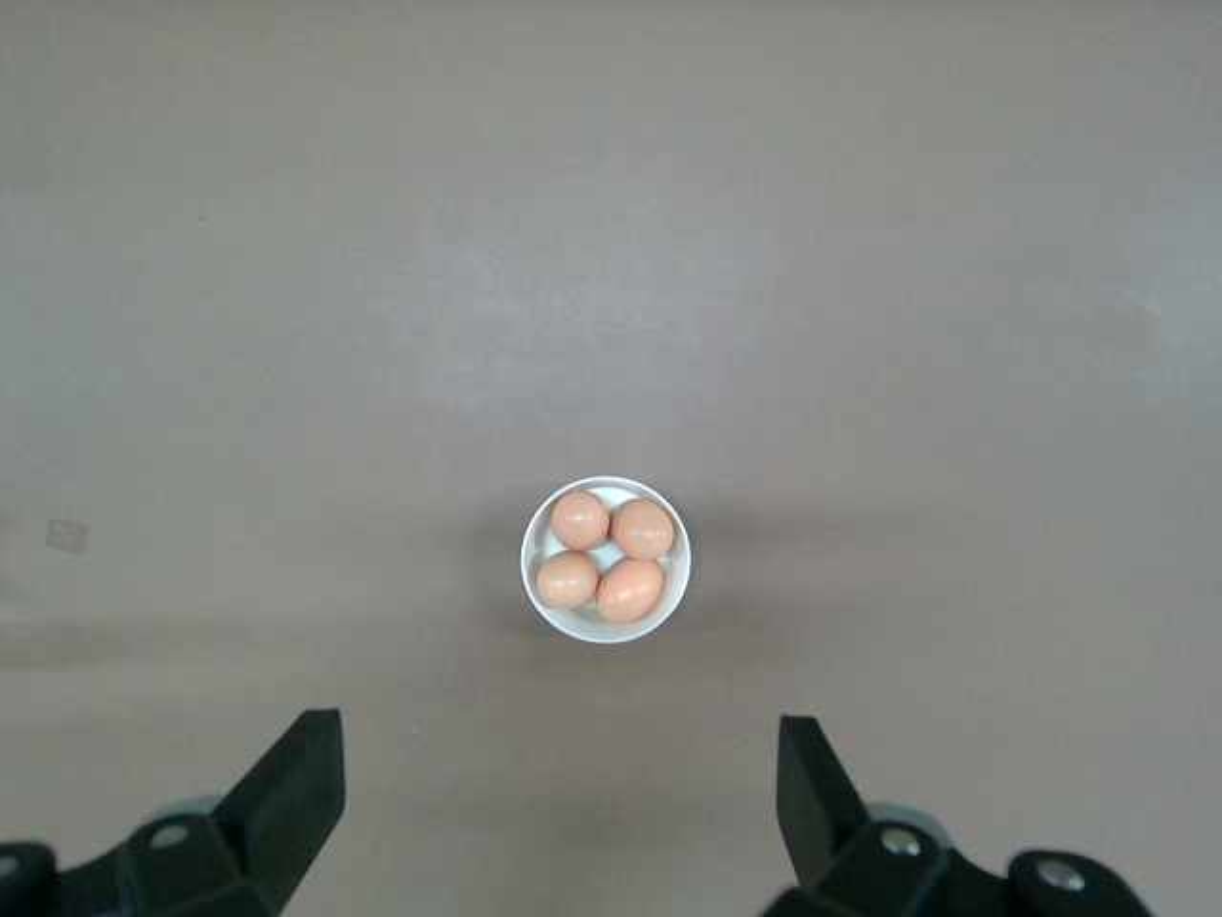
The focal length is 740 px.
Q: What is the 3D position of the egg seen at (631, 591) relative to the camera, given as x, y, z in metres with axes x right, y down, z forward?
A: (0.011, 0.091, 0.519)
